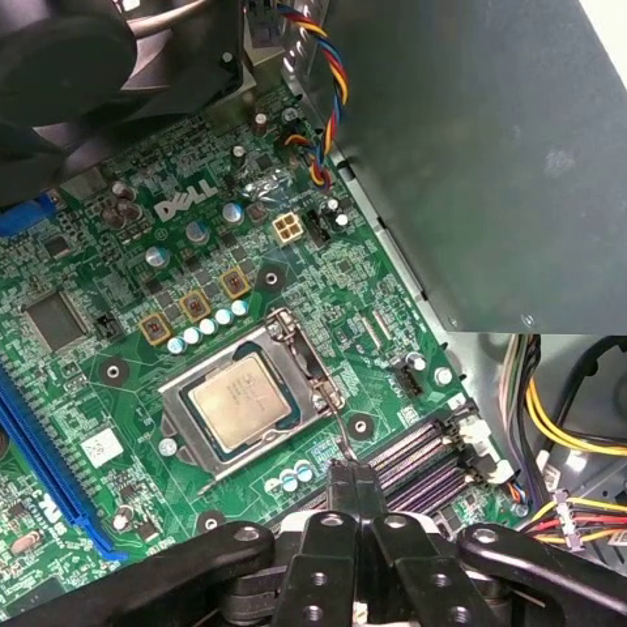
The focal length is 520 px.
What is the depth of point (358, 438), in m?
0.227
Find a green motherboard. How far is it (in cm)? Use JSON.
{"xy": [84, 303], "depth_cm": 20.8}
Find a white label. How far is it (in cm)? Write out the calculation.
Location: (101, 447)
Edge pixels: (88, 456), (116, 439)
Size in pixels = √((116 - 88)² + (456 - 439)²) = 33 px
Physical size ≈ 1.3 cm
Distance from the camera = focal length × physical size / size in pixels = 520 × 1.3 / 33 = 20.5 cm
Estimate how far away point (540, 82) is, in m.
0.109
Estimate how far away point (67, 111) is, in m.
0.127
